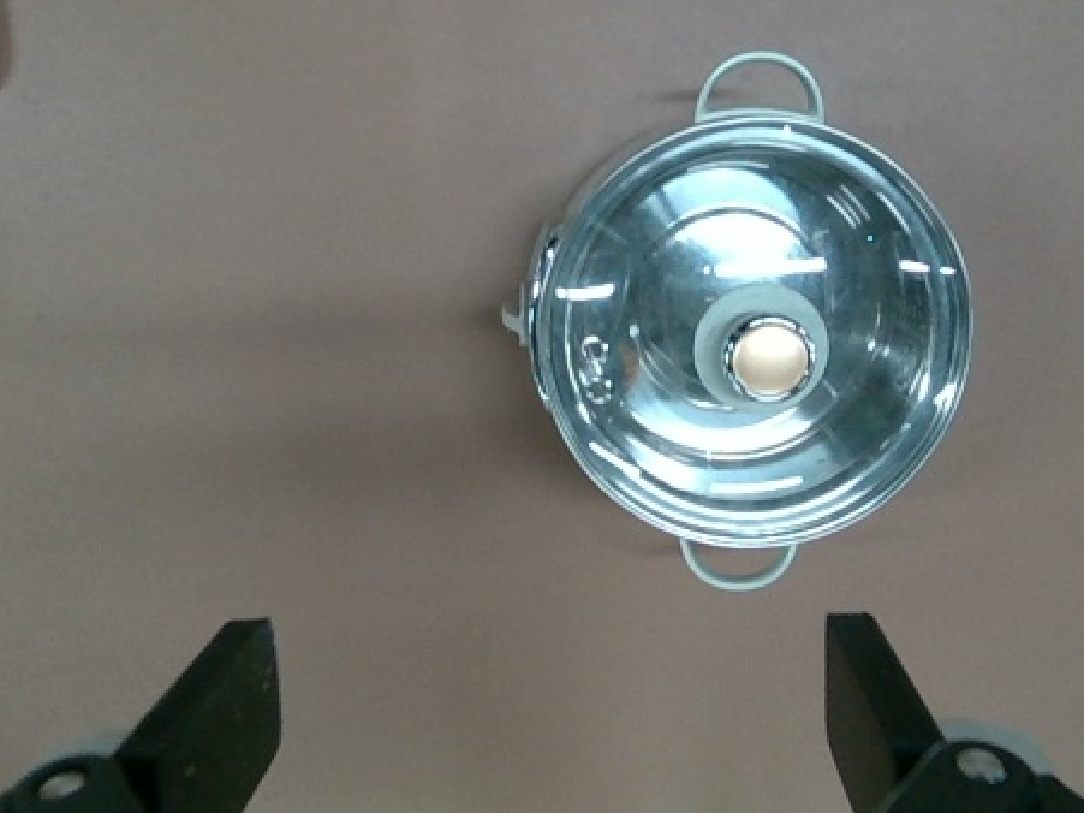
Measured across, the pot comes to 240mm.
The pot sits 467mm from the camera.
